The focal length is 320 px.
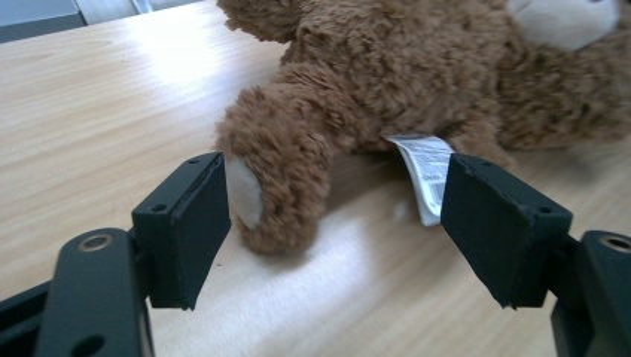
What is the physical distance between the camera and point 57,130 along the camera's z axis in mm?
244

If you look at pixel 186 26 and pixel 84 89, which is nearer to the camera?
pixel 84 89

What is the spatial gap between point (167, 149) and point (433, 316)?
212 millimetres

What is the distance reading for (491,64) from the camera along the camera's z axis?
0.203 m

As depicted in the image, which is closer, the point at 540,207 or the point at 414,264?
the point at 540,207

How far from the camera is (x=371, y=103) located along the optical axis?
185 mm

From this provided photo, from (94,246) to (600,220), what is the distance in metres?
0.305

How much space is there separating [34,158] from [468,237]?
0.280 m

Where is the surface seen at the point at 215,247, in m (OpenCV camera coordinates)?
(-0.029, 0.020, 0.094)

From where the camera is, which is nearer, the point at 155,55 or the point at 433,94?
the point at 433,94

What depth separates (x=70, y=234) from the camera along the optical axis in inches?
7.70

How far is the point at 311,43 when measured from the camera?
0.187 metres

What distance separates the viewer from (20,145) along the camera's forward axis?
9.20 inches

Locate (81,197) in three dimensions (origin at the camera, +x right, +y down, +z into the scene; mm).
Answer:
(-155, 12, 211)

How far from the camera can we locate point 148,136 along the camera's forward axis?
0.247m

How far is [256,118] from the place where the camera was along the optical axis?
0.166 meters

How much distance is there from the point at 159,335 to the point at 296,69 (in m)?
0.162

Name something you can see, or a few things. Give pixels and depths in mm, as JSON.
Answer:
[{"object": "white tag", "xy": [423, 174], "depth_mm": 172}]
